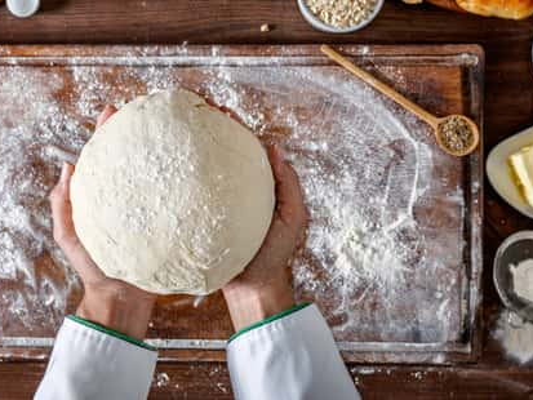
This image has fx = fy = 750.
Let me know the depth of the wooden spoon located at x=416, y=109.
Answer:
81.8 centimeters
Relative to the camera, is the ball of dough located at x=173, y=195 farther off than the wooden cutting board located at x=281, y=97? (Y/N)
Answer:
N
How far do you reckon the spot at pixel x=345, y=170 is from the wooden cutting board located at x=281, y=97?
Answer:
10.7 centimeters
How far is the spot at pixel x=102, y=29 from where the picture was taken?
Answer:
84.7 centimeters
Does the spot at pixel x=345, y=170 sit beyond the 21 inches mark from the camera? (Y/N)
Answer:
Y
